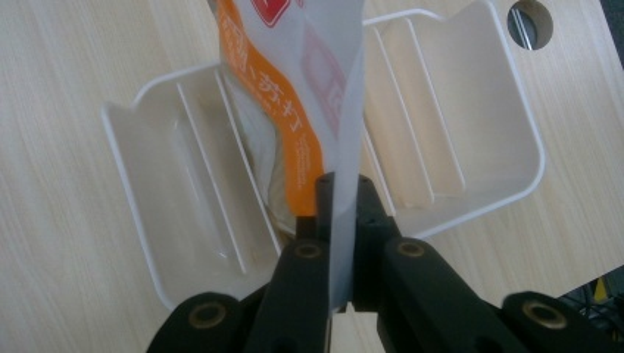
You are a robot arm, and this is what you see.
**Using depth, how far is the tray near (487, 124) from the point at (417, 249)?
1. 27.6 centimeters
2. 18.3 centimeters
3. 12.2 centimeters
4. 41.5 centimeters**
2

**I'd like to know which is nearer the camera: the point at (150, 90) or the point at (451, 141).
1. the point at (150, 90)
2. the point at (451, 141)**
1

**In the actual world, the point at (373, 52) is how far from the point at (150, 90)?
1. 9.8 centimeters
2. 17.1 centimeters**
2

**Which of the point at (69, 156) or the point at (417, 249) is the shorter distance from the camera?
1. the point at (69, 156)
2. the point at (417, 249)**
2

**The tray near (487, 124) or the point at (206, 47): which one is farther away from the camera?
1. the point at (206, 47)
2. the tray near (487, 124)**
1

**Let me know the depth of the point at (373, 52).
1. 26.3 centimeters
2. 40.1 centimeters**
1

